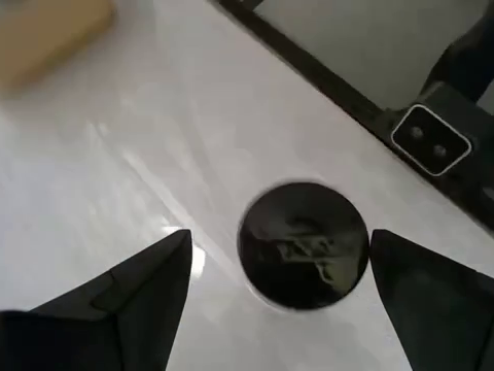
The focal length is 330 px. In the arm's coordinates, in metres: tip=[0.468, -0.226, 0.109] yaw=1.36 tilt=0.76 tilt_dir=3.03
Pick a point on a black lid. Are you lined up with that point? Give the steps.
Black lid: pixel (304, 245)
Going straight down, the gripper lands at: (285, 246)
Gap right in the image ≈ 0.006 m
Gap up in the image ≈ -0.001 m
Image right, in the arm's axes = (cos(yaw), sin(yaw)) = (cos(1.36), sin(1.36)) = (0.209, 0.978)
Image up, in the arm's axes = (-sin(yaw), cos(yaw)) = (-0.978, 0.209)
Move = gap right × image right + gap up × image up = 0.006 × (0.209, 0.978) + (-0.001) × (-0.978, 0.209) = (0.002, 0.006) m
Goal = tip + move = (0.468, -0.226) + (0.002, 0.006) = (0.470, -0.220) m
Distance to move = √(0.002² + 0.006²) = 0.006 m
Lined up (within 0.02 m)? 0.006 < 0.02, so yes
